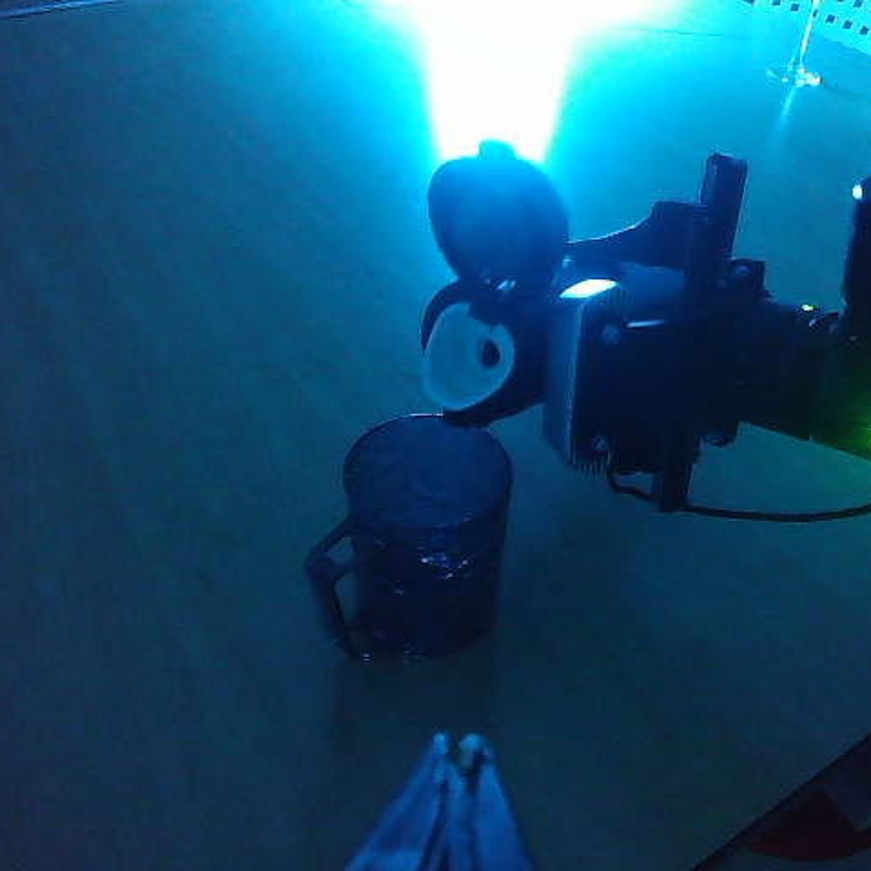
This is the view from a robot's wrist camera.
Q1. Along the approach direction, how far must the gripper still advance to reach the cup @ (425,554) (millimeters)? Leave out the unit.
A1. 230

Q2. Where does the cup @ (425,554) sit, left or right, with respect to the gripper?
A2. left

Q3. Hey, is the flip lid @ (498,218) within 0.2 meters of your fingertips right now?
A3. no

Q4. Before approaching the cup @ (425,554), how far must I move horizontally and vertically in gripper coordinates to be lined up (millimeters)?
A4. 41 left / 143 down

